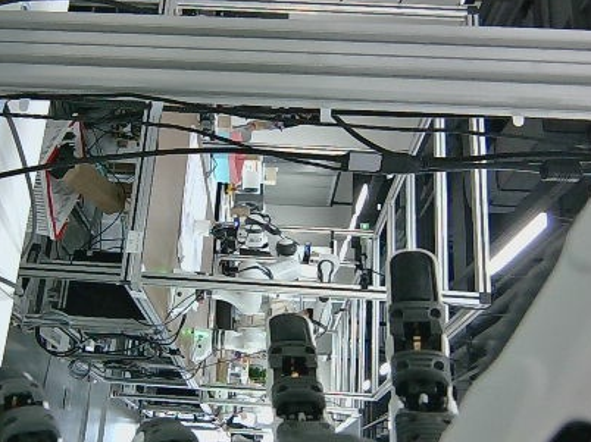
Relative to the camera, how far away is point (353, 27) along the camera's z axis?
0.520 metres

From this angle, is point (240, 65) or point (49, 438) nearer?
point (49, 438)

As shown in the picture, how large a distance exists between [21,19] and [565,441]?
519 mm

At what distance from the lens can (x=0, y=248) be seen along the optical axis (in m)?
1.064

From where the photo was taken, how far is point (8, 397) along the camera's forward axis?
0.186 m

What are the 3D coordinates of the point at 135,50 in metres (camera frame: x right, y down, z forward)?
(-0.118, -0.126, 0.503)

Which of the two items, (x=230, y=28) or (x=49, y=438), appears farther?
(x=230, y=28)

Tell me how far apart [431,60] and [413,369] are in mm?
344

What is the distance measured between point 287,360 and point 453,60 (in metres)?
0.351

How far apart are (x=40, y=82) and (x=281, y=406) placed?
14.59 inches

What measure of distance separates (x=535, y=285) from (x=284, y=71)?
1.434ft

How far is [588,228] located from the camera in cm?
8.7

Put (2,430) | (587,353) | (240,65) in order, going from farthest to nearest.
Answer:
(240,65), (2,430), (587,353)

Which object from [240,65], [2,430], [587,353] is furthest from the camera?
[240,65]

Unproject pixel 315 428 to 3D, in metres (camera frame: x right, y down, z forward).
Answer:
(0.006, 0.064, 0.208)

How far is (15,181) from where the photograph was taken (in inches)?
44.07

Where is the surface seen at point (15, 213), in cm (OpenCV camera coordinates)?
(-47.7, -1.3, 113.0)

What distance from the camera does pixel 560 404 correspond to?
0.267ft

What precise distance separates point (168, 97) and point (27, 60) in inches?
4.28

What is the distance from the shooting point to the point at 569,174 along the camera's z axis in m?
0.524

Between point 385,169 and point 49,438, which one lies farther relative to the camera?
point 385,169

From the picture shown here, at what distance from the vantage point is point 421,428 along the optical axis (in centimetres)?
21.1

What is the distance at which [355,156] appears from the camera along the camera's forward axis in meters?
0.524
